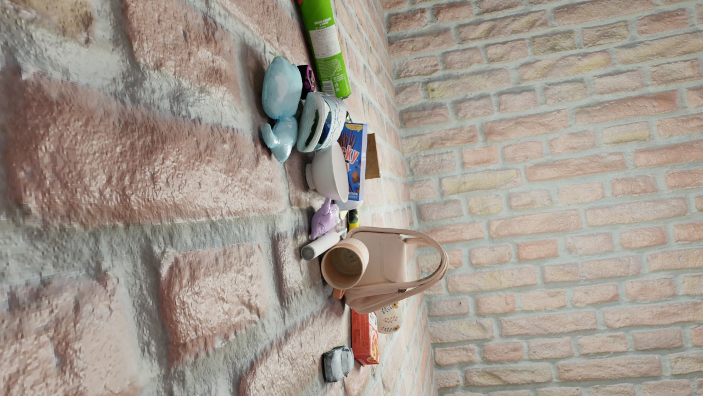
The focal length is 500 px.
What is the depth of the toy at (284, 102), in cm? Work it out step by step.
Opposite edges: (286, 58), (275, 158)
Real size across the line of sight ≈ 15.8 cm
Size in pixels = √((286 - 275)² + (158 - 58)²) = 101 px
Distance = focal length · real size / size in pixels = 500 · 15.8 / 101 = 78.2 cm
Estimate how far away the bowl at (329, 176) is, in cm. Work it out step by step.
Opposite edges: (336, 142), (337, 201)
Real size across the line of sight ≈ 11.3 cm
Size in pixels = √((337 - 336)² + (201 - 142)²) = 59 px
Distance = focal length · real size / size in pixels = 500 · 11.3 / 59 = 95.8 cm
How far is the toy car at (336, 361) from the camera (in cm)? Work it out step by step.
Opposite edges: (337, 346), (337, 381)
Real size across the line of sight ≈ 6.5 cm
Size in pixels = 381 - 346 = 35 px
Distance = focal length · real size / size in pixels = 500 · 6.5 / 35 = 92.9 cm
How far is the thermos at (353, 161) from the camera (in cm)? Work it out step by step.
Opposite edges: (352, 122), (347, 211)
Real size across the line of sight ≈ 19.5 cm
Size in pixels = √((352 - 347)² + (211 - 122)²) = 89 px
Distance = focal length · real size / size in pixels = 500 · 19.5 / 89 = 109.6 cm
